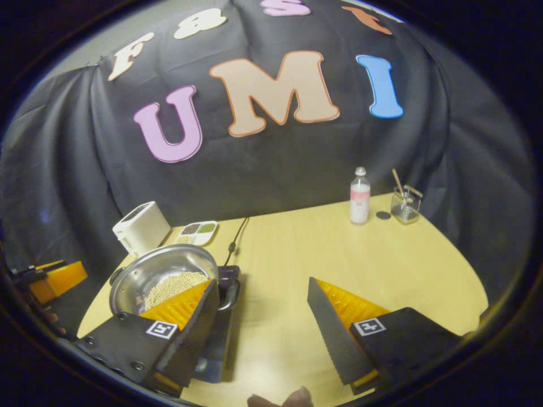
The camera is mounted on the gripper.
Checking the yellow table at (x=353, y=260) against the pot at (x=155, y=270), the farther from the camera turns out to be the yellow table.
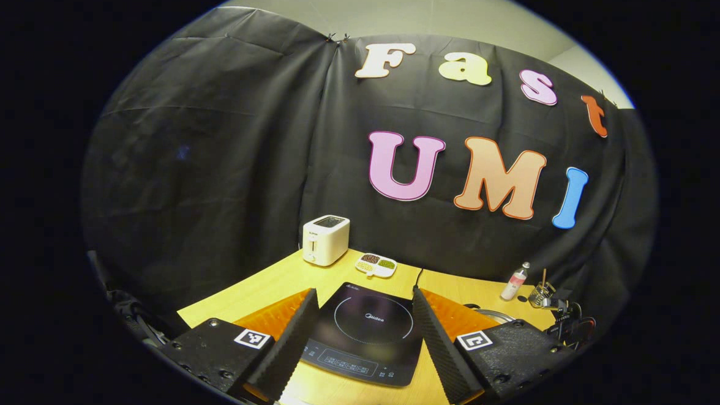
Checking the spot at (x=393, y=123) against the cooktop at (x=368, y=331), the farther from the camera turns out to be the spot at (x=393, y=123).
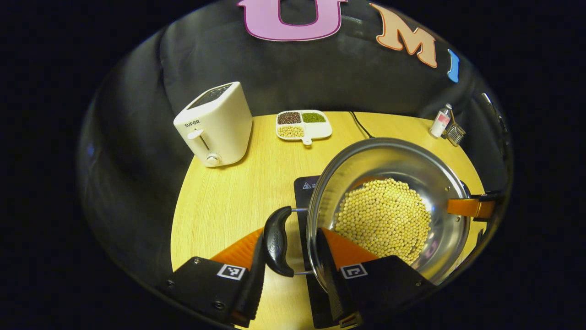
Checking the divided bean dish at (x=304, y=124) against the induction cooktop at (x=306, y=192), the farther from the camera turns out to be the divided bean dish.
